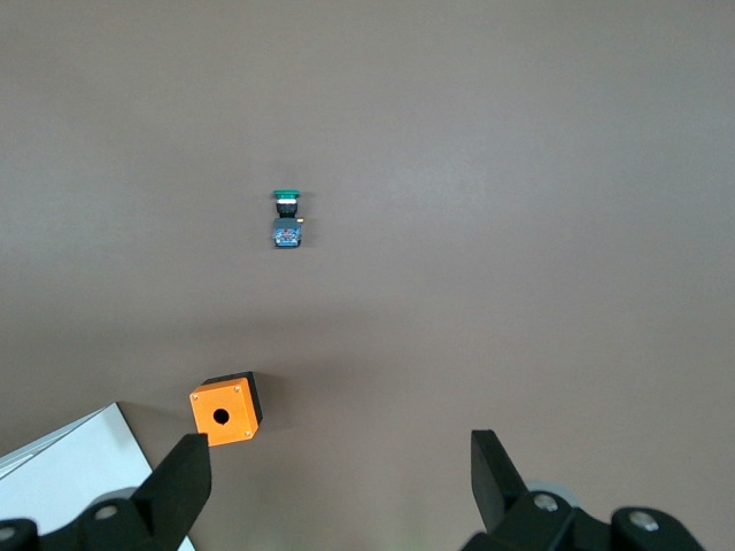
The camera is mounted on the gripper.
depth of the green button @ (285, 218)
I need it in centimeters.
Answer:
61.6
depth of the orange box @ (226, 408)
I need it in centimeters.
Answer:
60.0
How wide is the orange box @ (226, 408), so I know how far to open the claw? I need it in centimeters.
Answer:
8.5
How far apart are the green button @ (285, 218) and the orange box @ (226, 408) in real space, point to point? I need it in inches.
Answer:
10.6
